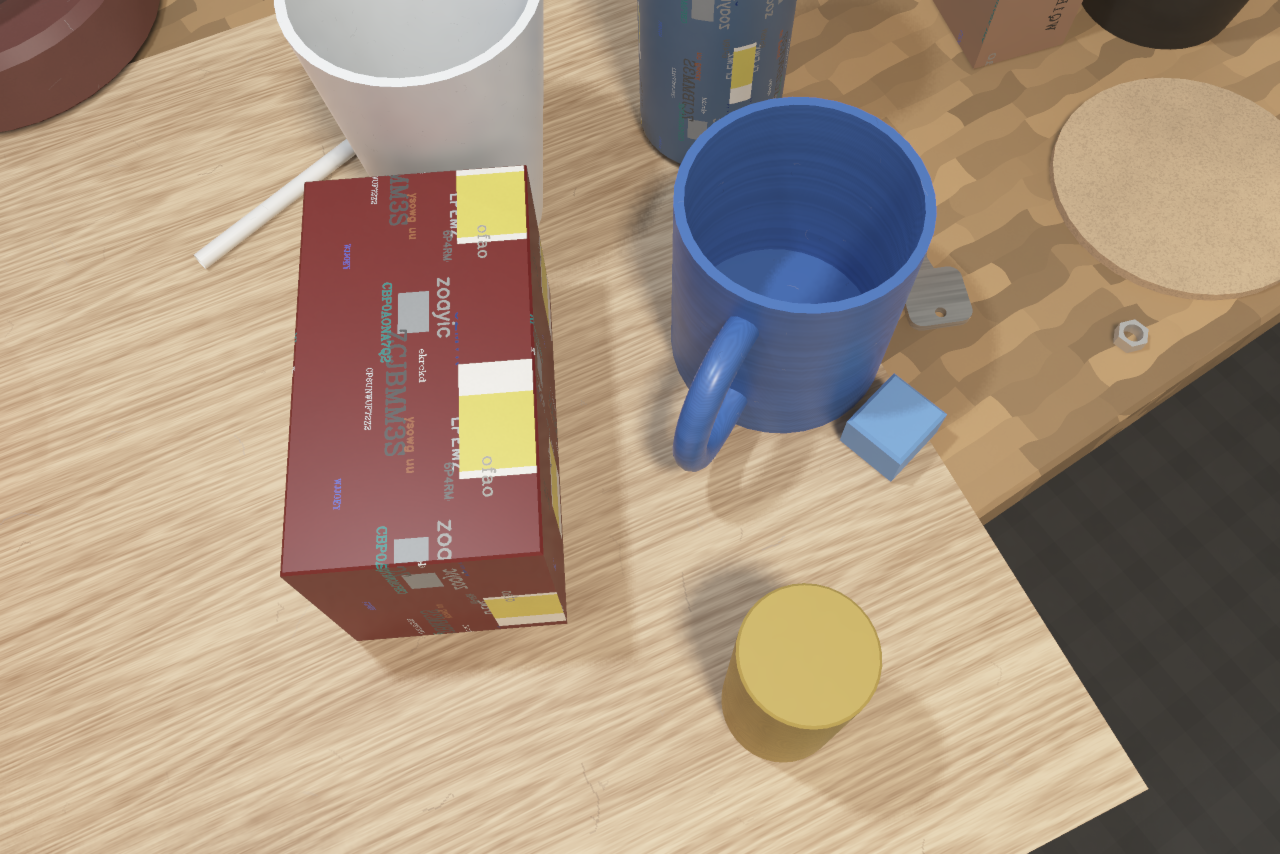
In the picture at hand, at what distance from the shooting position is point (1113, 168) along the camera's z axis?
1.288 ft

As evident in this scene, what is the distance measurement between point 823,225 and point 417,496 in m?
0.173

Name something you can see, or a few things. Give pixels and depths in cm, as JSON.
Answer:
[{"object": "block", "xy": [892, 427], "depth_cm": 33.6}, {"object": "mug", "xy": [793, 240], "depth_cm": 37.3}]

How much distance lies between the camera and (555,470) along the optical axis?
0.331 metres

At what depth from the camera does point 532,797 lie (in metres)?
0.309

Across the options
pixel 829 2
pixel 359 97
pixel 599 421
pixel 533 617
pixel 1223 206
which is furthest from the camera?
pixel 829 2

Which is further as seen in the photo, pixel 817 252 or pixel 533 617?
pixel 817 252

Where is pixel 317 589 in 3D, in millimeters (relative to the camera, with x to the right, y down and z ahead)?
(-84, 42, 274)

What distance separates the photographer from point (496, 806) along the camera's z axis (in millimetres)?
308

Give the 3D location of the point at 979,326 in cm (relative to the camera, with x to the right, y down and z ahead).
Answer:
(12.0, -3.5, 37.1)

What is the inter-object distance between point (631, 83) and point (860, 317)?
0.584ft

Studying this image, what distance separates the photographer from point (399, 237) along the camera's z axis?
0.301m

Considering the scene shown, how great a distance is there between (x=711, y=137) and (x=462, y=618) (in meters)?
0.159

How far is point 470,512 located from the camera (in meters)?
0.267

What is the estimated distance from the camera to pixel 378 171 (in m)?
0.330

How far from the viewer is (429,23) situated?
0.349 meters

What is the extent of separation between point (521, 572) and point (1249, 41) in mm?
366

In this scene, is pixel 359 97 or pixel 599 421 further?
pixel 599 421
